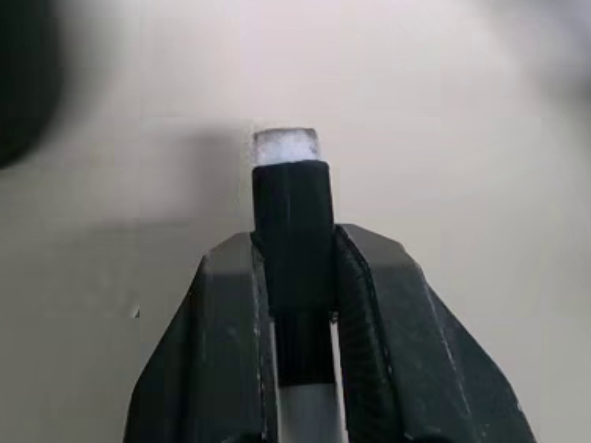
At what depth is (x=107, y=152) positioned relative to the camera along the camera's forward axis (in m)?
0.127

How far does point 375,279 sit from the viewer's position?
0.077 metres

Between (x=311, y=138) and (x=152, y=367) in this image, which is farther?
(x=311, y=138)

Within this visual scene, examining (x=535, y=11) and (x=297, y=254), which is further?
(x=535, y=11)

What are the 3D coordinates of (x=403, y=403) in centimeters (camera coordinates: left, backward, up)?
(-1.1, -6.3, -1.8)

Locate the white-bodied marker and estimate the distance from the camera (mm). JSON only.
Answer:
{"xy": [298, 334], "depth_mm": 92}

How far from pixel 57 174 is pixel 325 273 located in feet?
0.206

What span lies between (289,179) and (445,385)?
0.144 feet

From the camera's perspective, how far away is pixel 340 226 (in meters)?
0.097

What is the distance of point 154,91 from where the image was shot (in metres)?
0.134

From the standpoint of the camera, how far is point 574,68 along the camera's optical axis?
0.154 meters

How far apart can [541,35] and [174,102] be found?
0.307 ft

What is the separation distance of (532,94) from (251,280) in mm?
101

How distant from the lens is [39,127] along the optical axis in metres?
0.125

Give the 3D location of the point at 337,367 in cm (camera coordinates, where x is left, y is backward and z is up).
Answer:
(-0.6, -9.5, -2.2)

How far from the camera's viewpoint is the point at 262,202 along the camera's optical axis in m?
0.098

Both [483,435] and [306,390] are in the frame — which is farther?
[306,390]

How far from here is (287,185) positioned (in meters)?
0.098
